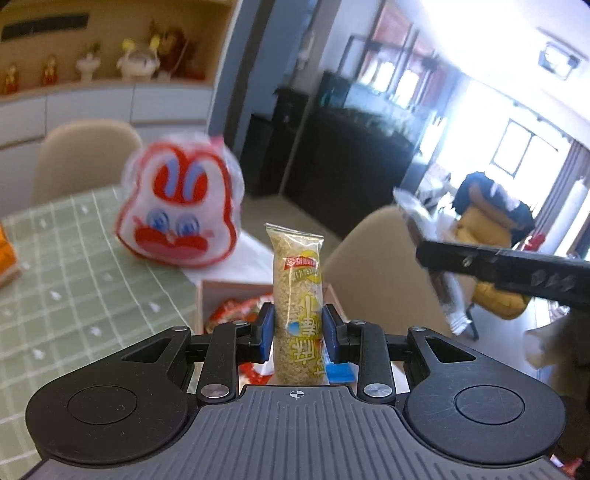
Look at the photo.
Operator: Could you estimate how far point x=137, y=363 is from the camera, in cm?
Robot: 6.5
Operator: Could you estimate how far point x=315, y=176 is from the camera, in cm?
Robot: 234.5
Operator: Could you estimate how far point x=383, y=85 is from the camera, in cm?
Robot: 269.0
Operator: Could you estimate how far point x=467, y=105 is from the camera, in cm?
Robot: 296.8
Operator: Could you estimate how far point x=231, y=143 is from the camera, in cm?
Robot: 306.2
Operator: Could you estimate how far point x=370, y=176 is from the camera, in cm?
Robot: 198.9
